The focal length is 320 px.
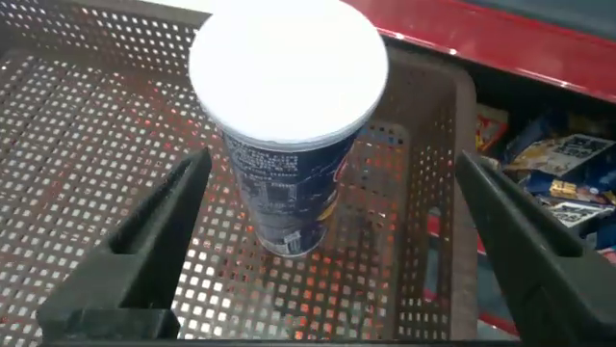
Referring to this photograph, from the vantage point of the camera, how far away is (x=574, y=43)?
0.886 ft

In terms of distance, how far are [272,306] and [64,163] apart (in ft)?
0.851

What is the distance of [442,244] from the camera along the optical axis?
239mm

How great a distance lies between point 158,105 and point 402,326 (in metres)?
0.333

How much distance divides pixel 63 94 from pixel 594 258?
1.508ft

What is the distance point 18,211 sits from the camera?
0.301m

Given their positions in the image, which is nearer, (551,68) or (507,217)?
(507,217)

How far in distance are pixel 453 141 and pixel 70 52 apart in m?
0.428

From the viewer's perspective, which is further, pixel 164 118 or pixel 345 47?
pixel 164 118

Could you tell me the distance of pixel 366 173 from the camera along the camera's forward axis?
0.332 m

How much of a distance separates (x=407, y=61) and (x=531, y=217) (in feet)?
0.799

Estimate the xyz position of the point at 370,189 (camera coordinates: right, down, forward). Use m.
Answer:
(0.062, 0.012, 0.327)

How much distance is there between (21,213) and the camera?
0.299 meters

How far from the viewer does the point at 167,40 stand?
0.328m

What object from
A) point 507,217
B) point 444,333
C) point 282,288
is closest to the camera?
point 507,217

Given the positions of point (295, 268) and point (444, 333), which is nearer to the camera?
point (444, 333)

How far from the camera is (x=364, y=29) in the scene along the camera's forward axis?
12.9cm

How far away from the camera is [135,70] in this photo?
1.181ft

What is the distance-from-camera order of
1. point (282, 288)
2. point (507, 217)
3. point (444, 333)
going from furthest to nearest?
point (282, 288)
point (444, 333)
point (507, 217)

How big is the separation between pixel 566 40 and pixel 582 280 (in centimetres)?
29.0

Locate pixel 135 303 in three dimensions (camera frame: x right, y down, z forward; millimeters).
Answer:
(-40, 29, 72)

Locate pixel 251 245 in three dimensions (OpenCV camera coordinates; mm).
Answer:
(-55, 64, 299)

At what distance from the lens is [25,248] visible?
286 mm
